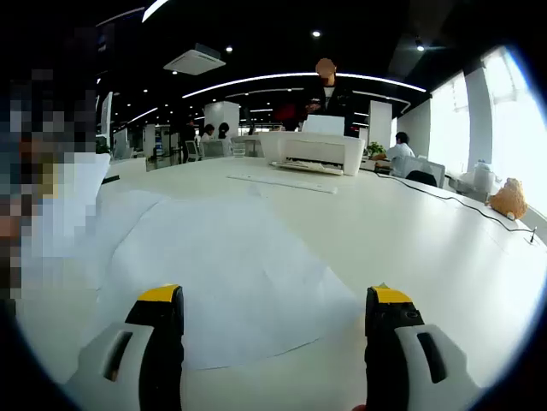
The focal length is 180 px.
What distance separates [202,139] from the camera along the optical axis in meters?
3.27

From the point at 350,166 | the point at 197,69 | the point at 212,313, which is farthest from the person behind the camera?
the point at 197,69

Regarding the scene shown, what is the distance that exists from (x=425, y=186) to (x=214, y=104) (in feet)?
23.34

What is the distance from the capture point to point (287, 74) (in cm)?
333.1

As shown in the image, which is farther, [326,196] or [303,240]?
[326,196]

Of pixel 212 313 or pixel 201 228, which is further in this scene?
pixel 201 228

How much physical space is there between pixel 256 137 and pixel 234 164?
454 mm

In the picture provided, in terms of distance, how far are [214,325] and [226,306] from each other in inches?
0.70

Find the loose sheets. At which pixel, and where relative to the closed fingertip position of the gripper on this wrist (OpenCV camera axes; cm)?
(218, 274), offset (-5.8, 0.0, 1.0)

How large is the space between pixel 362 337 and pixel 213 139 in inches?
127.39

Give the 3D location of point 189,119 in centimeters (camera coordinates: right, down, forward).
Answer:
(-201.1, -210.5, 355.5)

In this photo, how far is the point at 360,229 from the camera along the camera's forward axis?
0.23 m

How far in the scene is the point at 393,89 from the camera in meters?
3.17

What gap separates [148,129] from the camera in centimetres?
437.1

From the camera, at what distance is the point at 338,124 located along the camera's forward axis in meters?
0.85

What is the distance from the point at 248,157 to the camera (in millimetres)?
1058

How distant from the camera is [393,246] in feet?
0.59

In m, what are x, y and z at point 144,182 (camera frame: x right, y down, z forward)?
(-0.410, -0.080, 0.456)

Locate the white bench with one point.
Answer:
[427, 248]
